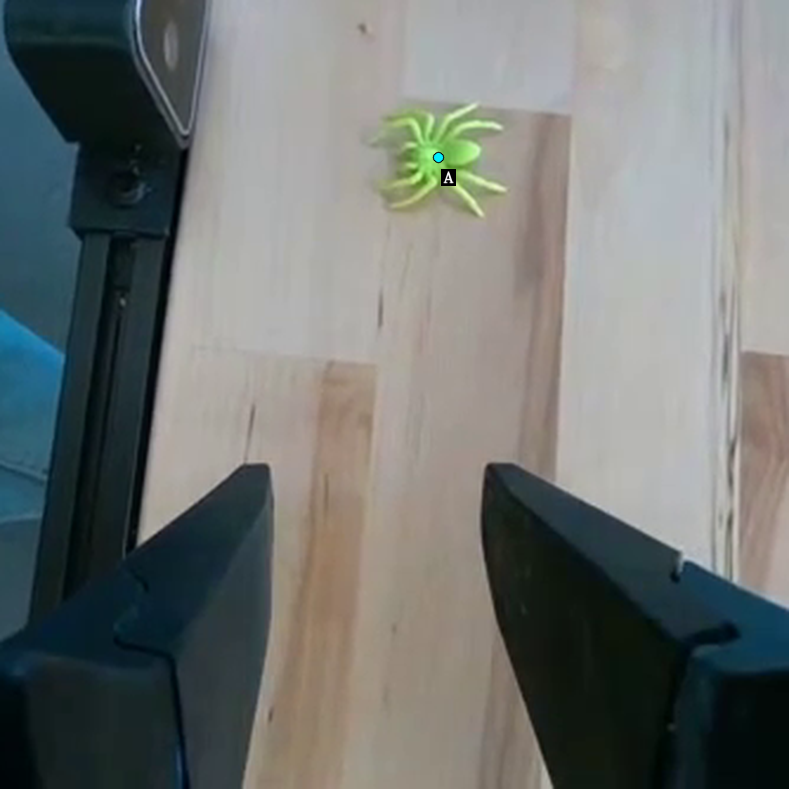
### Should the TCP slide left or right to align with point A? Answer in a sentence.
To bring the tool in line with point A, nudge it right.

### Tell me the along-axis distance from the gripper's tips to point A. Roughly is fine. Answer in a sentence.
Point A lies ahead of the gripper tips, along the gripper axis, by 0.10 m.

